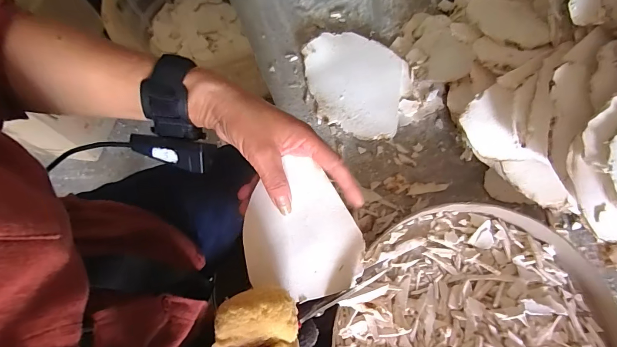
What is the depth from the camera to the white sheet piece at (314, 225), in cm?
30.9
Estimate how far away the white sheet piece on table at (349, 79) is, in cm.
47.0
